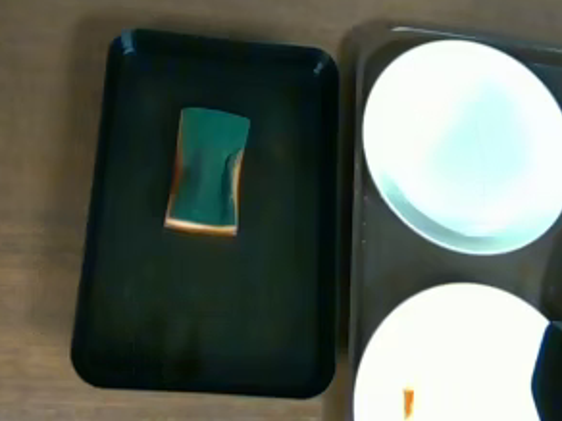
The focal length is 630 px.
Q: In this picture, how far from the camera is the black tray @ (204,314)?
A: I'd say 483 mm.
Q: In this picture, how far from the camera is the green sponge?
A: I'd say 484 mm.
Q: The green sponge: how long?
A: Looks like 95 mm.
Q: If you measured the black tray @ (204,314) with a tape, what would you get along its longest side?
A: Probably 277 mm.
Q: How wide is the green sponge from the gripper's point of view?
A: About 50 mm.
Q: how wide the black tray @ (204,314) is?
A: 197 mm, roughly.
